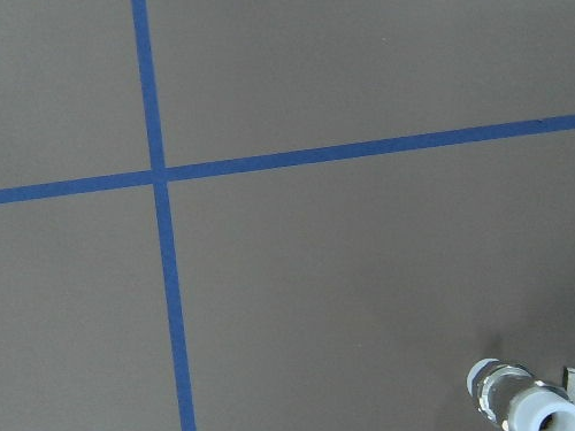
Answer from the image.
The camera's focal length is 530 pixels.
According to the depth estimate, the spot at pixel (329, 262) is 36.9 centimetres from the camera.
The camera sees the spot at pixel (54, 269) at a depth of 36.2 centimetres.
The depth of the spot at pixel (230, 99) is 37.0 centimetres.
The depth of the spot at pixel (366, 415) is 36.7 centimetres.
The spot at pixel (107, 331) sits 36.2 centimetres from the camera.
